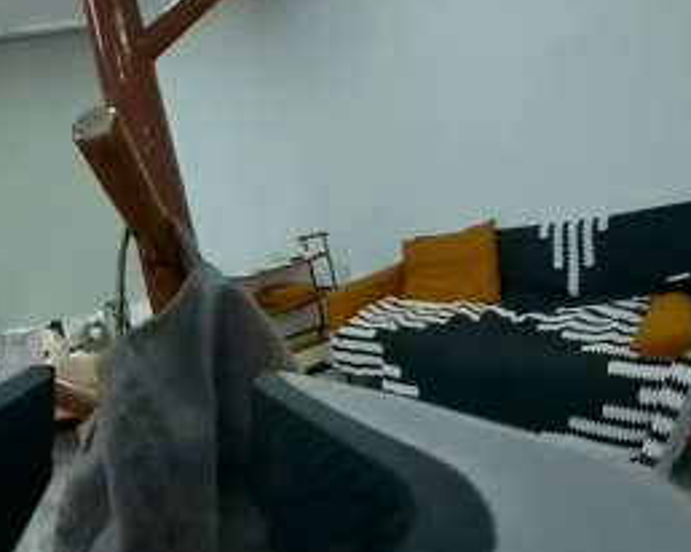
<question>Given the surface at (38,44) and the surface at (170,194), return the one farther from the camera.</question>
<answer>The surface at (38,44).</answer>
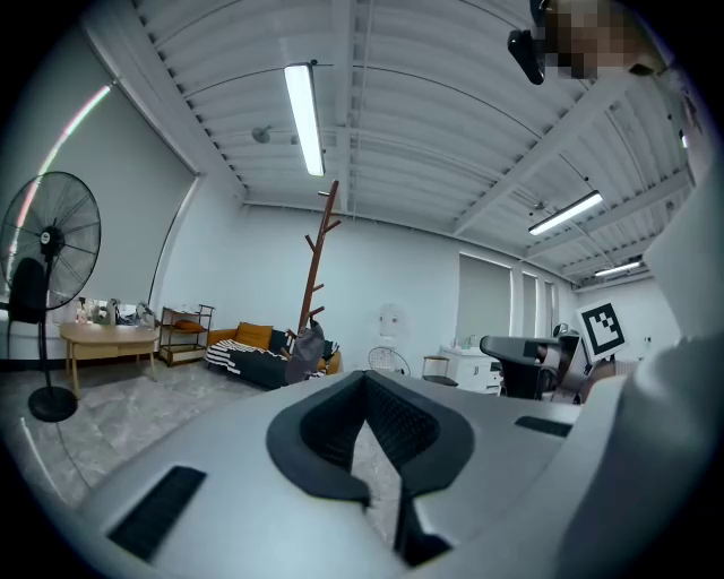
<question>Given the surface at (263,386) and the surface at (259,311), return the one farther from the camera.</question>
<answer>The surface at (259,311).</answer>
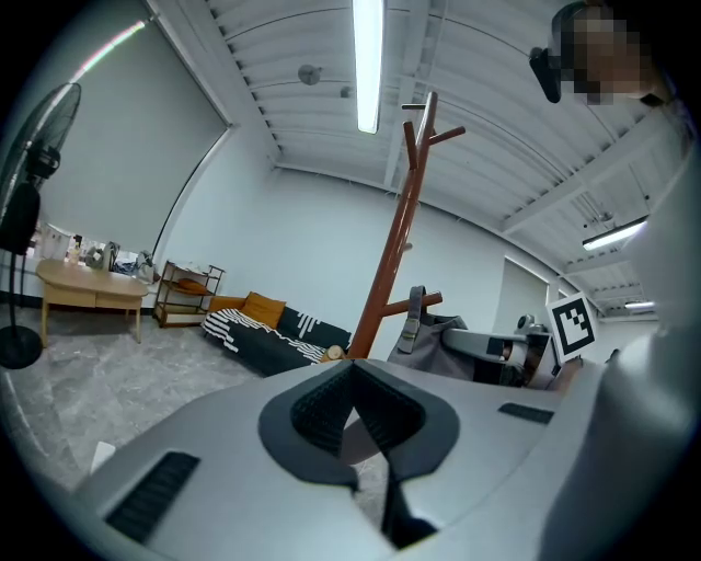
<question>Given the surface at (359,289) and the surface at (234,364), return the one farther from the camera.</question>
<answer>The surface at (359,289).</answer>
